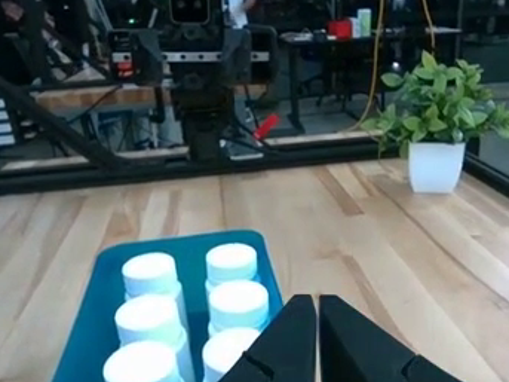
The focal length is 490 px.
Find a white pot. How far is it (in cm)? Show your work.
Pixel: (435, 159)
Endpoints: (408, 167), (462, 167)
Size in the image = 462 - 408 = 54 px
Actual size ≈ 6.3 cm
Distance = focal length * actual size / size in the image = 490 * 6.3 / 54 = 57.2 cm
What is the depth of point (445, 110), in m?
0.544
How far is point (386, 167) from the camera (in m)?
0.717
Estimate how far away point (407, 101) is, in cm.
56.9
